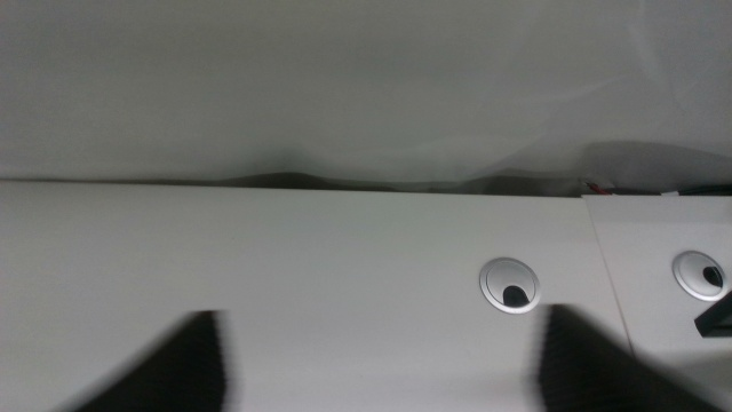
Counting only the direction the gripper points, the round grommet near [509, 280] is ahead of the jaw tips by 32.4 cm.
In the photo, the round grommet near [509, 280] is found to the right of the gripper.
